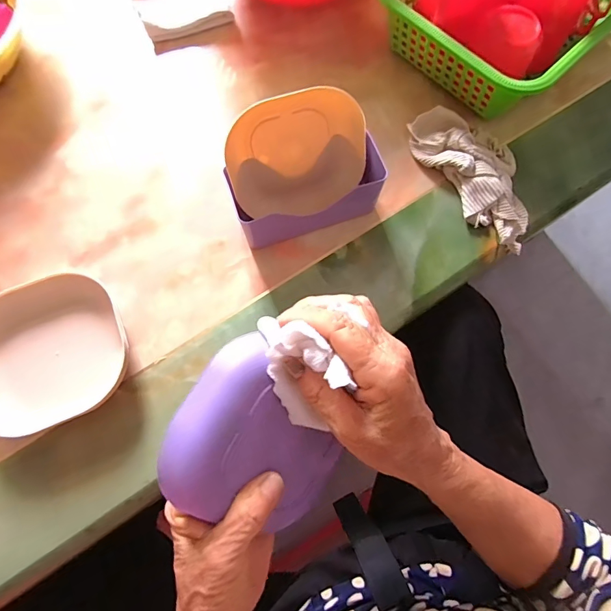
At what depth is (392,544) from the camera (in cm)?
39.8

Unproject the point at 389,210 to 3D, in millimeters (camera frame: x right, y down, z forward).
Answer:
(90, -102, 423)

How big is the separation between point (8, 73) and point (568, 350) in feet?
3.58

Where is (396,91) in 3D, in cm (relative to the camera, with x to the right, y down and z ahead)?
(10.5, -24.7, 45.5)

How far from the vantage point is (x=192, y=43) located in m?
0.49

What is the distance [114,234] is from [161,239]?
0.165 feet

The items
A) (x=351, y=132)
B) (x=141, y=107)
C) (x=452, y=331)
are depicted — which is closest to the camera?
(x=351, y=132)

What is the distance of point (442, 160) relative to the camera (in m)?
0.42

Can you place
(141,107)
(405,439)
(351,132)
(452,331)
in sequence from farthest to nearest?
(141,107), (452,331), (351,132), (405,439)

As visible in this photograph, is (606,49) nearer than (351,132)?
No

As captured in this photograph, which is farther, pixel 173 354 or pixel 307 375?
pixel 173 354

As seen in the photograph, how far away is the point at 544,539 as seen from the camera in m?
0.27

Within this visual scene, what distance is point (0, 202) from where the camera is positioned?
0.43 m

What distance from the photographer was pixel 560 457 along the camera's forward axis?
95.6 cm

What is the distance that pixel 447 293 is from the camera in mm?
405

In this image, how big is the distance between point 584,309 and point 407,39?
2.347 ft

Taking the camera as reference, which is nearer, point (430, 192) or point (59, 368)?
point (59, 368)

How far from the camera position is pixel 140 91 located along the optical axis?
47.0 centimetres

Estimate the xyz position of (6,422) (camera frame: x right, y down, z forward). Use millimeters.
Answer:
(-250, 97, 349)

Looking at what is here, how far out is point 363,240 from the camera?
0.42 m

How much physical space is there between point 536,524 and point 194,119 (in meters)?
0.49

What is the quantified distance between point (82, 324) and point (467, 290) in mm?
385

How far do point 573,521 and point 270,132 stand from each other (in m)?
0.39
